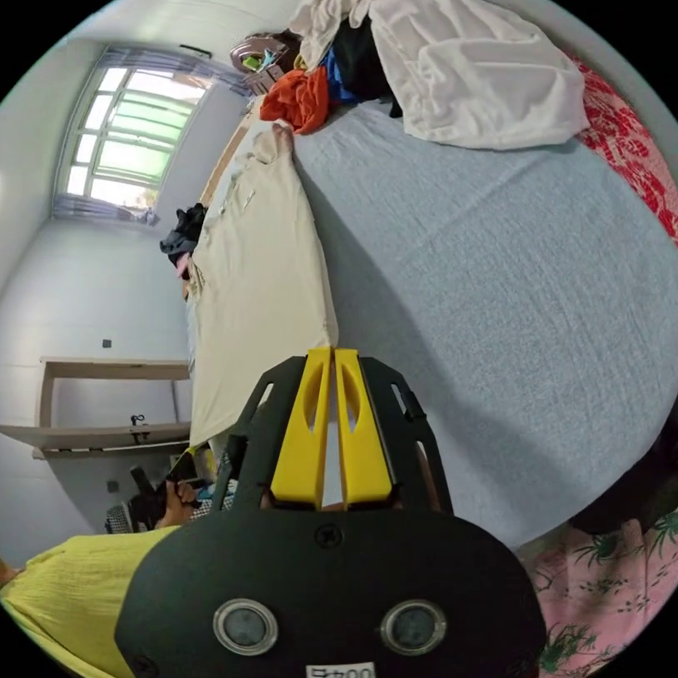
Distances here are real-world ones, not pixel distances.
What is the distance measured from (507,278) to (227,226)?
0.857 meters

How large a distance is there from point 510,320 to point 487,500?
0.608ft

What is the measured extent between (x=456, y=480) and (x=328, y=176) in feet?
1.713

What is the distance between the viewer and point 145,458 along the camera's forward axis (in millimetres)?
1613

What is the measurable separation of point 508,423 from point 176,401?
13.836ft

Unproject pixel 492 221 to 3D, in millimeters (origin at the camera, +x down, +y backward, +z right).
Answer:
(-130, -203, 165)

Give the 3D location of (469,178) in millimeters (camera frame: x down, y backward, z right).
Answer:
(-197, -219, 156)

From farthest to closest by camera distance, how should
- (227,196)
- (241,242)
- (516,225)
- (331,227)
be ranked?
1. (227,196)
2. (241,242)
3. (331,227)
4. (516,225)

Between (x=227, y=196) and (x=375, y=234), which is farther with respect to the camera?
(x=227, y=196)

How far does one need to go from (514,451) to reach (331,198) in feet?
1.474

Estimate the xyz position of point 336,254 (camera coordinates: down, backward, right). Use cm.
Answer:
(-13.3, -35.2, -0.3)

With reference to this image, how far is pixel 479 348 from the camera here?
208mm

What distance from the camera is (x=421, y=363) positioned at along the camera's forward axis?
249 mm

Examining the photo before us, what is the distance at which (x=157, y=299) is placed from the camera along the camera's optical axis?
295.3 centimetres

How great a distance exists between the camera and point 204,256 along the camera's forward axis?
0.879 m

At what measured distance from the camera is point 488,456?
0.184 m

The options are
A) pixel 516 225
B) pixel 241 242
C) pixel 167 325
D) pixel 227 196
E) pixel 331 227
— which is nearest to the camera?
pixel 516 225

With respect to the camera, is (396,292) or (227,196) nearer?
(396,292)

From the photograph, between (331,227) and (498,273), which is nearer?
(498,273)

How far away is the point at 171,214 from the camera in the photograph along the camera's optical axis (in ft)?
10.909

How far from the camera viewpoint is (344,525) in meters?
0.044

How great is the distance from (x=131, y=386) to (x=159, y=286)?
161.8 cm

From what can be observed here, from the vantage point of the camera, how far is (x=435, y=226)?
0.249 metres
